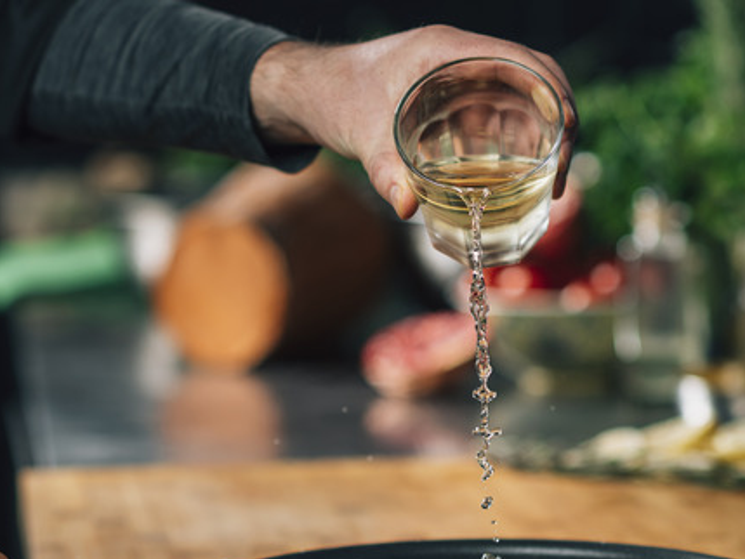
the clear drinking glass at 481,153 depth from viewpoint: 1.23 metres
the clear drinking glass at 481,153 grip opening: 0.07 metres
